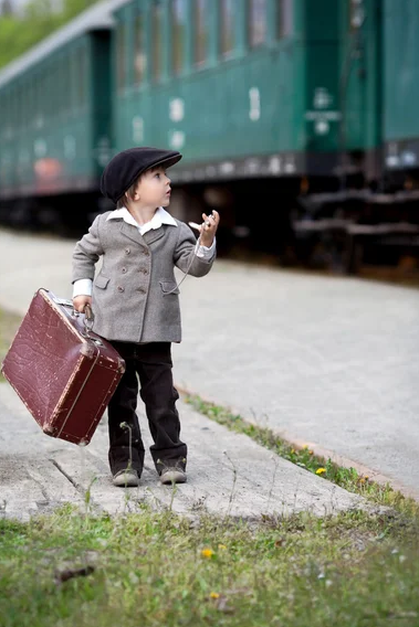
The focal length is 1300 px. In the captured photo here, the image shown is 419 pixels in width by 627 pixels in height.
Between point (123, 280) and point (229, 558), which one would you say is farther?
point (123, 280)

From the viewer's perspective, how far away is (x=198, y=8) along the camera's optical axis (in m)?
16.8

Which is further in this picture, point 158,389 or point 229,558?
point 158,389

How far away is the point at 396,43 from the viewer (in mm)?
12678

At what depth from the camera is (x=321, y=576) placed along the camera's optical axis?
3.63m

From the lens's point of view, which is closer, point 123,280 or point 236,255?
point 123,280

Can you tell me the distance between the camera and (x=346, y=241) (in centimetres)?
1520

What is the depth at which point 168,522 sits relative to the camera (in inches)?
167

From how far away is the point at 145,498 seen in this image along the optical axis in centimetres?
468

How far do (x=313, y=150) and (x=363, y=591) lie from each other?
11.1m

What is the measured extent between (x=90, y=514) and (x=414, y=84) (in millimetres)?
8780

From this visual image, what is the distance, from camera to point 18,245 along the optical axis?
27.2 meters

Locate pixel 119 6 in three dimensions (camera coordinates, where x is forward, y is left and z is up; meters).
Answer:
(21.15, 1.45, 4.99)

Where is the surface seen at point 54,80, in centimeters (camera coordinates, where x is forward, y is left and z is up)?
(2721, 323, 488)

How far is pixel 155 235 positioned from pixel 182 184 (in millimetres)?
14905

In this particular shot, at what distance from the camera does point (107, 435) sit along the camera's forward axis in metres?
6.14

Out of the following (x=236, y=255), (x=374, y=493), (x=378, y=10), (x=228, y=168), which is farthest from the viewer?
(x=236, y=255)

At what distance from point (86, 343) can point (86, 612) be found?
1.50 meters

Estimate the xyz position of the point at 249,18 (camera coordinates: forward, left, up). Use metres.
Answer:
(15.19, -0.46, 3.44)

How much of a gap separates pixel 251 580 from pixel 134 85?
57.3 feet

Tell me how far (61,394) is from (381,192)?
31.4 ft

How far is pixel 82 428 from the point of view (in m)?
4.79

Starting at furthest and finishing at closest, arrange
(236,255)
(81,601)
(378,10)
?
(236,255)
(378,10)
(81,601)
